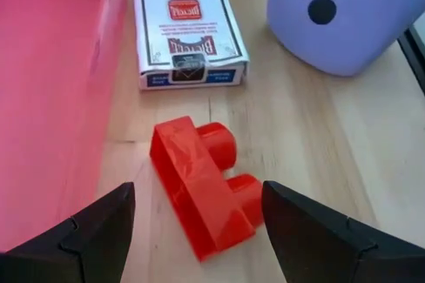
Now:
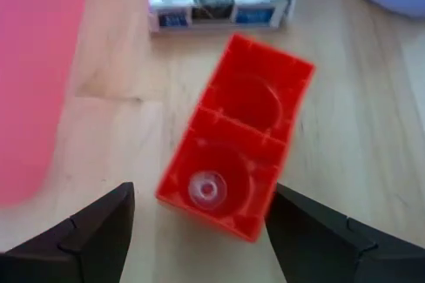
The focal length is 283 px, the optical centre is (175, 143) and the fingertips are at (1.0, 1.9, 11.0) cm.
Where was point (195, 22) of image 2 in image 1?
[175, 82]
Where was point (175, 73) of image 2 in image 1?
[161, 119]
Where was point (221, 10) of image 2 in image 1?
[195, 72]
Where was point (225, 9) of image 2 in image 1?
[197, 71]
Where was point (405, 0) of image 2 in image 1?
[330, 64]
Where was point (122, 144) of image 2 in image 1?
[119, 177]
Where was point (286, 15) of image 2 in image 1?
[245, 75]
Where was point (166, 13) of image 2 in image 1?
[153, 74]
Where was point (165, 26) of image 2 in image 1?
[152, 85]
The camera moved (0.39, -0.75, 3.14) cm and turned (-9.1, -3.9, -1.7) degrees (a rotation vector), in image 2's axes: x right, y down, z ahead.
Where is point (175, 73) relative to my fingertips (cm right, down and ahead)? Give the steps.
Match in image 1: (161, 119)
Lens distortion: small
Corrected for the turn = (161, 119) rotated by (9.1, 3.9, 1.7) degrees = (182, 73)
Shift in x = 182 - 175 = 7 px, too small to triangulate
Depth ≈ 13.6 cm
Right of the camera = (x - centre x) × depth / focal length = (175 - 175) × 13.6 / 283 = 0.0 cm
Down from the camera = (y - centre y) × depth / focal length = (73 - 143) × 13.6 / 283 = -3.4 cm
Offset = (right, down, depth) - fingertips = (0.0, -3.4, 13.6) - (1.0, 1.9, 11.0) = (-1.0, -5.3, 2.6) cm
Between the fingers? no
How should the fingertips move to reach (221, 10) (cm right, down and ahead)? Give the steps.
Match in image 1: (195, 72)
Lens distortion: small
Corrected for the turn = (195, 72) rotated by (9.1, 3.9, 1.7) degrees = (219, 22)
Shift in y = 22 - 10 = 12 px
Pixels from centre = 22 - 143 = -121 px
Depth = (focal length × move down - pixels from centre × move ahead) / shift = (283 × (-0.75) - (-121) × 3.14) / 12 = (-212.25 - (-379.94)) / 12 = 167.69 / 12 = 14.0 cm
Right of the camera = (x - centre x) × depth / focal length = (221 - 175) × 14.0 / 283 = 2.3 cm
Down from the camera = (y - centre y) × depth / focal length = (10 - 143) × 14.0 / 283 = -6.6 cm
Offset = (right, down, depth) - fingertips = (2.3, -6.6, 14.0) - (1.0, 1.9, 11.0) = (1.3, -8.5, 3.0) cm
Between the fingers? no
